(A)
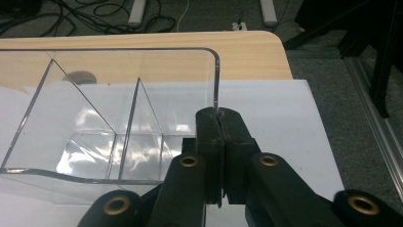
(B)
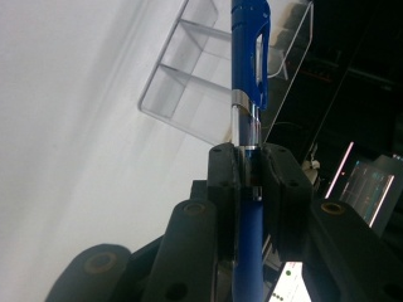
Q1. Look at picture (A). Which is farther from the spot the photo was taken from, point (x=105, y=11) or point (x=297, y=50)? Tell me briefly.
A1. I'd go with point (x=105, y=11).

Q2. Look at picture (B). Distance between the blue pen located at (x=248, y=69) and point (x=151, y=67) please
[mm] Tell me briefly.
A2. Estimated: 158 mm.

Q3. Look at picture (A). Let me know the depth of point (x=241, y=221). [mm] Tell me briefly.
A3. The depth is 161 mm.

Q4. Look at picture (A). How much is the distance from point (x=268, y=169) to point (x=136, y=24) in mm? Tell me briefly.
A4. Estimated: 1308 mm.

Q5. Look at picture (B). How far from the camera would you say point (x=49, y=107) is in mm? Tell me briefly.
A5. 170 mm or so.

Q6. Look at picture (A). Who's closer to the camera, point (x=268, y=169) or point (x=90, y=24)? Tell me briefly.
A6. Point (x=268, y=169) is nearer the lens.

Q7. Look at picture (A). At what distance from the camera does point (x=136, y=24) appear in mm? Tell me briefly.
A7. About 1209 mm.

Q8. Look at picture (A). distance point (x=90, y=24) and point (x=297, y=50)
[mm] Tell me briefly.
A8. Roughly 1118 mm in a straight line.

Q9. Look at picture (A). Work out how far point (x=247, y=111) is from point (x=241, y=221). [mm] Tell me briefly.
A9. That's roughly 93 mm.

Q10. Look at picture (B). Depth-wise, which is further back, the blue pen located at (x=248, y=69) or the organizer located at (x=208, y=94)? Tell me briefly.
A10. The organizer.

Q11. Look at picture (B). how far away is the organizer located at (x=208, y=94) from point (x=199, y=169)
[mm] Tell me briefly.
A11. Estimated: 212 mm.

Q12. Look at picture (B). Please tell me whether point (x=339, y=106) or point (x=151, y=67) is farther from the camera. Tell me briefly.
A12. Point (x=339, y=106), it's more distant.

